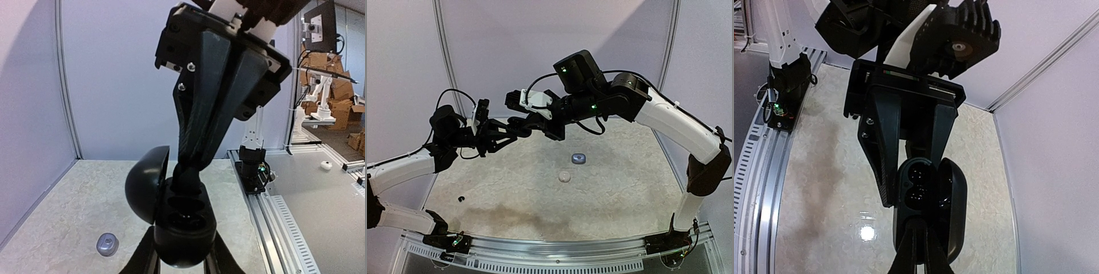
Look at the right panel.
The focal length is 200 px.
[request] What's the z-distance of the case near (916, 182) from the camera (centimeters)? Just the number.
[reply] 11.5
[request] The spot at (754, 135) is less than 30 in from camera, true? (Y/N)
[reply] Y
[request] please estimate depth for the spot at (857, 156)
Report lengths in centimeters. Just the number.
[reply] 46.5
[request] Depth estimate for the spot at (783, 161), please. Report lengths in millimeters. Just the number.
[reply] 373
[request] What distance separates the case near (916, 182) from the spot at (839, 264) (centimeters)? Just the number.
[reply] 36.4
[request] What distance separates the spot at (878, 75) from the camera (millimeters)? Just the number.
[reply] 138
